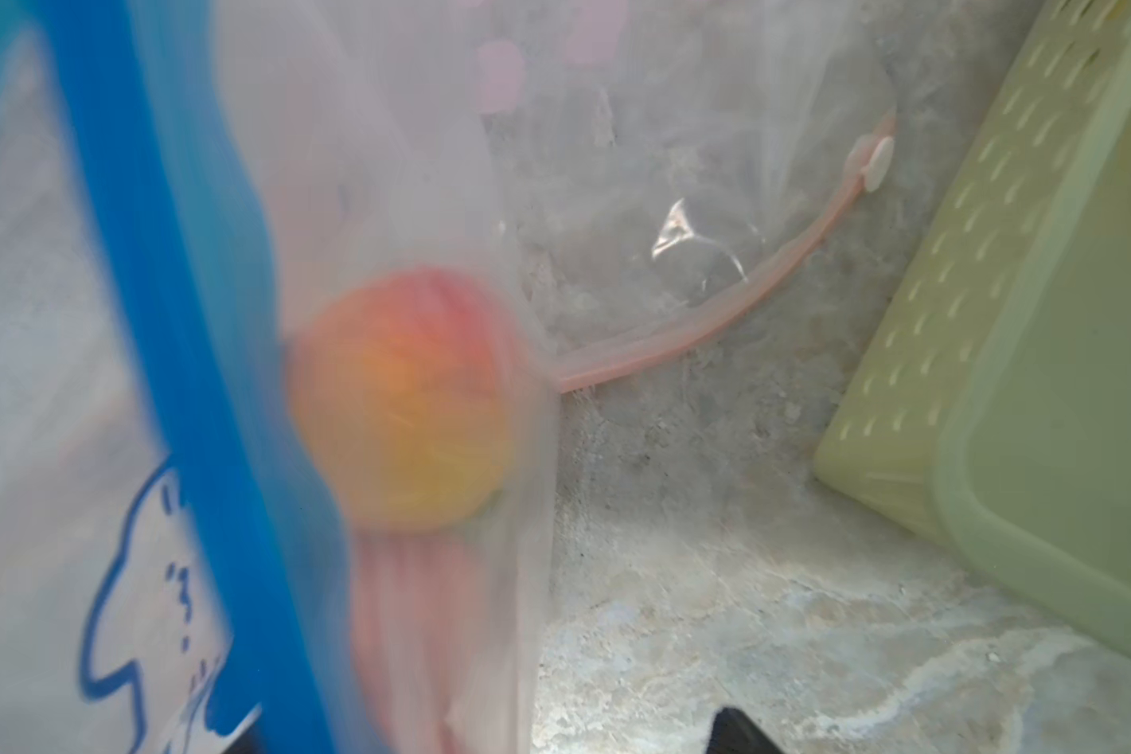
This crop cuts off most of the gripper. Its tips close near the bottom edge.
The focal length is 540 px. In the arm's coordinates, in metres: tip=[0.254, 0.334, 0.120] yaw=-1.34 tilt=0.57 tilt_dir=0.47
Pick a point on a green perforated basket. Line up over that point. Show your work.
Green perforated basket: at (1101, 371)
Spot straight below the gripper: (554, 606)
Gap right in the image ≈ 0.183 m
Gap up in the image ≈ 0.079 m
Image right, in the arm's axes = (cos(yaw), sin(yaw)) = (cos(-1.34), sin(-1.34)) = (0.229, -0.973)
Image up, in the arm's axes = (-sin(yaw), cos(yaw)) = (0.973, 0.229)
Move = gap right * image right + gap up * image up = 0.183 * (0.229, -0.973) + 0.079 * (0.973, 0.229) = (0.119, -0.160) m
Goal = tip + move = (0.254, 0.334) + (0.119, -0.160) = (0.373, 0.174) m
Length of the move = sqrt(0.119^2 + (-0.160)^2) = 0.199 m
Lined up already (within 0.02 m)? 0.199 >= 0.02, so no
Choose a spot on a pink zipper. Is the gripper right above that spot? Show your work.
Pink zipper: at (735, 306)
Spot straight below the gripper: (554, 606)
Gap right in the image ≈ 0.066 m
Gap up in the image ≈ 0.104 m
Image right, in the arm's axes = (cos(yaw), sin(yaw)) = (cos(-1.34), sin(-1.34)) = (0.229, -0.973)
Image up, in the arm's axes = (-sin(yaw), cos(yaw)) = (0.973, 0.229)
Move = gap right * image right + gap up * image up = 0.066 * (0.229, -0.973) + 0.104 * (0.973, 0.229) = (0.116, -0.040) m
Goal = tip + move = (0.254, 0.334) + (0.116, -0.040) = (0.370, 0.294) m
Length of the move = sqrt(0.116^2 + (-0.040)^2) = 0.123 m
Lined up (within 0.02 m)? 0.123 >= 0.02, so no
